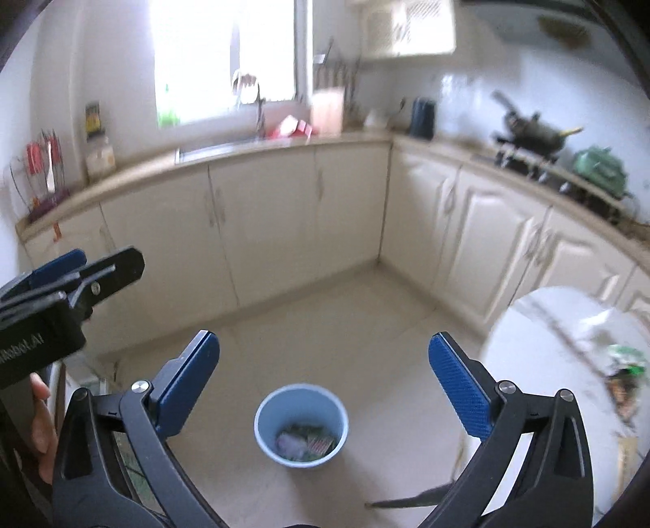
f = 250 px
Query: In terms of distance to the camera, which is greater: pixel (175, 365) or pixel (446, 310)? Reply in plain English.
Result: Between pixel (175, 365) and pixel (446, 310), the greater distance from the camera belongs to pixel (446, 310).
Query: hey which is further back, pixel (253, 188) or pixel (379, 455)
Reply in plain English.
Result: For pixel (253, 188) versus pixel (379, 455), the deeper object is pixel (253, 188).
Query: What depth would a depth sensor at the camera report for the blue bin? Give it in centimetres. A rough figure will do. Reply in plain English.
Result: From the viewpoint of this photo, the blue bin is 72 cm away.
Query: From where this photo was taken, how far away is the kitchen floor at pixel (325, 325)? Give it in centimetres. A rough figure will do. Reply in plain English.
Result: Looking through the camera, the kitchen floor at pixel (325, 325) is about 122 cm away.
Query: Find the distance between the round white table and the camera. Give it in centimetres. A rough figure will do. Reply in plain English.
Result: The distance from the camera to the round white table is 22 cm.
